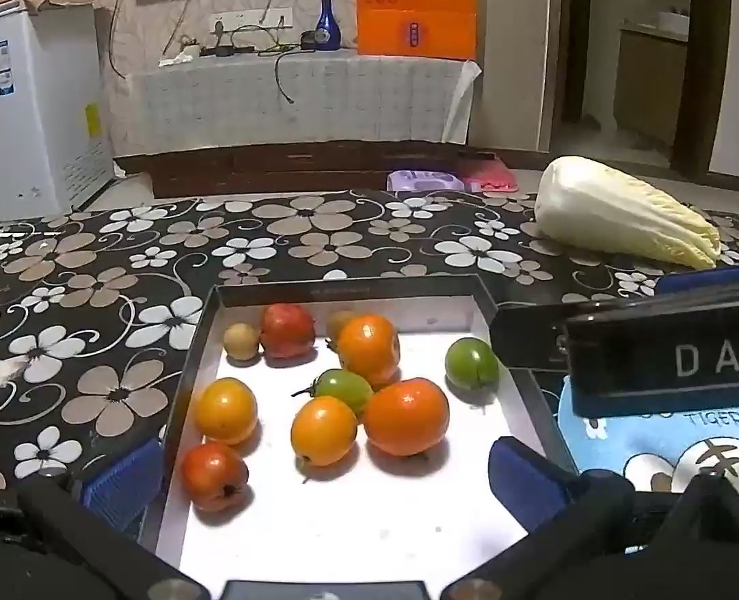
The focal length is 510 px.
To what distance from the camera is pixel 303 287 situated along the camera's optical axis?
1.043 ft

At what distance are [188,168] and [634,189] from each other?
1.654 m

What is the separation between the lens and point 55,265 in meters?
0.424

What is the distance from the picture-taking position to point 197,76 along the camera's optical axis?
155.4 cm

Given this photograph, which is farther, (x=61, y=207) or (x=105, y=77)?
(x=105, y=77)

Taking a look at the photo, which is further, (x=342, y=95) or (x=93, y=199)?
(x=93, y=199)

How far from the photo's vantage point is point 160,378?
0.977ft

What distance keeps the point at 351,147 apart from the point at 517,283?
56.74 inches

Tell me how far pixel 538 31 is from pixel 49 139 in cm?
195.5

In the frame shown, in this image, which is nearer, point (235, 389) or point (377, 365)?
point (235, 389)

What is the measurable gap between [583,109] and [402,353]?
3.519 metres

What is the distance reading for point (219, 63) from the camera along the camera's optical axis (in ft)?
5.133

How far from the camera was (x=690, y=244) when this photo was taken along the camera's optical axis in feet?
1.393

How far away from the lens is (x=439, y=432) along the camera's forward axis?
0.236 meters

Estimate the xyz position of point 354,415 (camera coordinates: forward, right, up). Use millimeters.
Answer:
(247, -7, -57)

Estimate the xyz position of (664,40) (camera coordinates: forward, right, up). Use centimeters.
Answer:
(246.0, 184.1, 160.0)

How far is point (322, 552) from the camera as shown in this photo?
0.201 meters

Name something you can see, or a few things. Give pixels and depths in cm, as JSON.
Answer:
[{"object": "tray", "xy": [190, 365], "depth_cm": 25.0}, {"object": "bench", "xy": [53, 304], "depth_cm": 36.7}]
